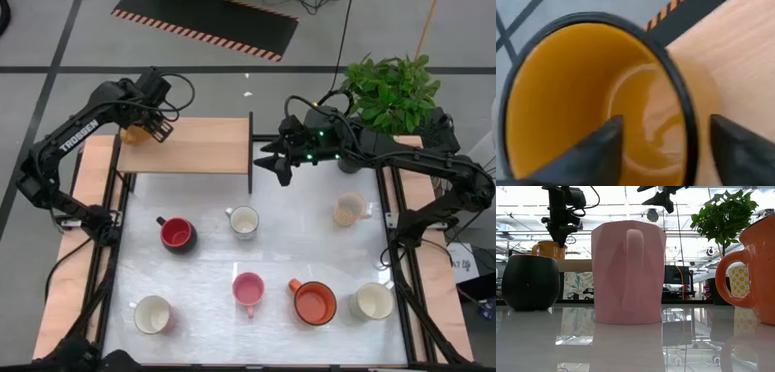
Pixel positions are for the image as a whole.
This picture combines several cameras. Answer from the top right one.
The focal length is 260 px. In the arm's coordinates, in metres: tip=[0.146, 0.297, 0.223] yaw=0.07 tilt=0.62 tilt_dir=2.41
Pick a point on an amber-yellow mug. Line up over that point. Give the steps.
Amber-yellow mug: at (595, 106)
Spot straight below the gripper: (709, 121)
Offset right in the picture ~ -0.072 m
Offset up in the picture ~ 0.010 m
Picture right, in the arm's axes = (cos(yaw), sin(yaw)) = (cos(0.07), sin(0.07)) = (0.998, 0.070)
Picture up, in the arm's axes = (-sin(yaw), cos(yaw)) = (-0.070, 0.998)
Move = offset right * picture right + offset up * picture up = -0.072 * (0.998, 0.070) + 0.010 * (-0.070, 0.998) = (-0.073, 0.005) m
Goal = tip + move = (0.146, 0.297) + (-0.073, 0.005) = (0.073, 0.302) m
Distance to move = sqrt((-0.073)**2 + 0.005**2) = 0.073 m
Lined up before the move (within 0.02 m)? 0.073 >= 0.02, so no
